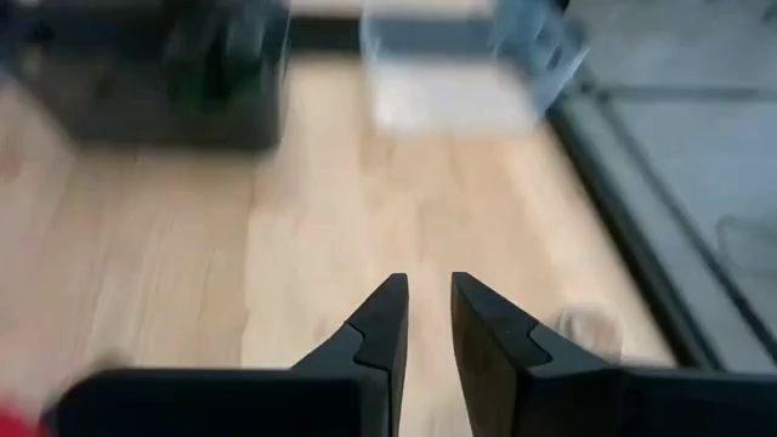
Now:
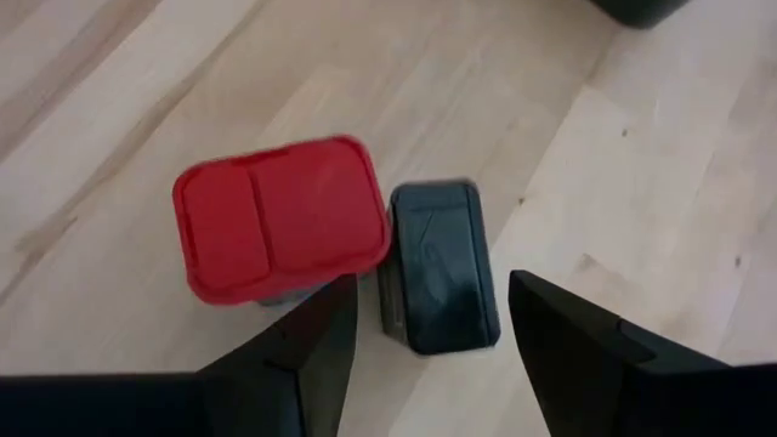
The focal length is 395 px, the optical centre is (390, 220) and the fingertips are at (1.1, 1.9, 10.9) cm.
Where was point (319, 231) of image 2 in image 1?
out of view
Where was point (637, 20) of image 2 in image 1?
[266, 142]
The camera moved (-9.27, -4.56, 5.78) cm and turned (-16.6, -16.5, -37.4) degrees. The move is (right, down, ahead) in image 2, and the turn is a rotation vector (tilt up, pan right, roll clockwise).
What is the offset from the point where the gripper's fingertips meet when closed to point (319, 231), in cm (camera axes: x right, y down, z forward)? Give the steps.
In image 1: out of view, so can't triangulate
Depth ≈ 12.7 cm
Right of the camera = (x − centre x) × depth / focal length = (319 − 390) × 12.7 / 395 = -2.3 cm
Down from the camera = (y − centre y) × depth / focal length = (231 − 220) × 12.7 / 395 = 0.4 cm
From the fingertips = (right, down, depth) − fingertips = (-2.3, 0.4, 12.7) − (1.1, 1.9, 10.9) = (-3.4, -1.5, 1.8) cm
If I closed now, would that point be between the fingertips? no
